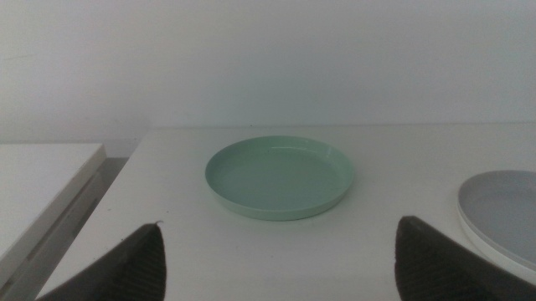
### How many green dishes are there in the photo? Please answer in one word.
One

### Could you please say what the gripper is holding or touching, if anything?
The gripper isn't holding or touching anything.

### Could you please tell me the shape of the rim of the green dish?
Round

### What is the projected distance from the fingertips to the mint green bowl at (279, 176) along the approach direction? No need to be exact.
0.34 m

